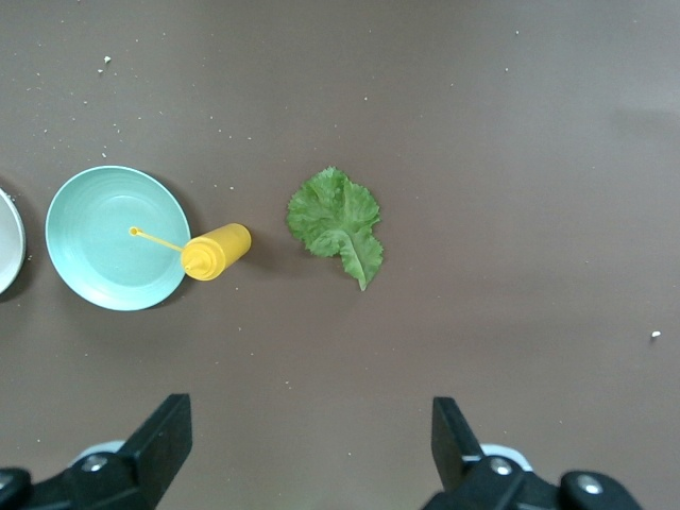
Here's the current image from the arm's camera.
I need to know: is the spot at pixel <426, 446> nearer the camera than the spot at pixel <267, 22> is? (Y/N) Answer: N
